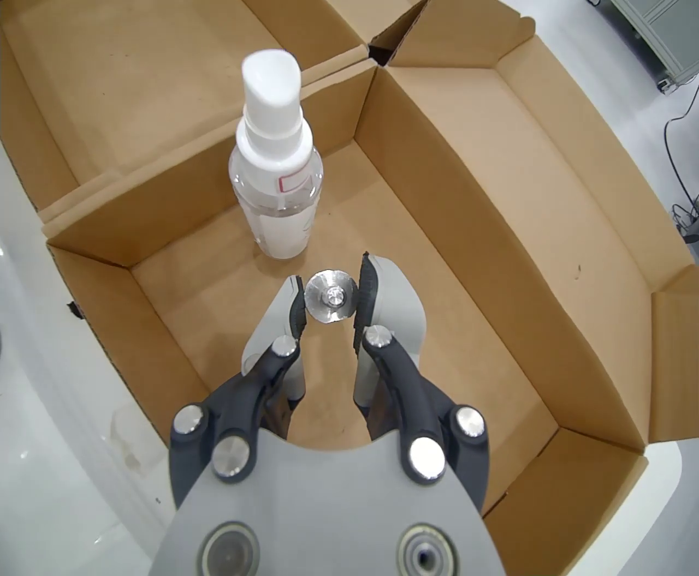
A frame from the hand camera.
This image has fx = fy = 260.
- more remote of the spray bottle at pixel <276, 162> and point <552, 296>: point <552, 296>
- point <126, 488> camera distance: 16.3 cm
- estimated depth of point <289, 262>: 19.7 cm
- point <518, 67> distance from lens: 26.0 cm
- measured depth of point <474, 227>: 17.7 cm
- point <213, 66> depth estimate: 21.1 cm
- point <425, 370> depth value: 20.2 cm
- line length the spray bottle at pixel <276, 162> to point <474, 227>: 14.6 cm
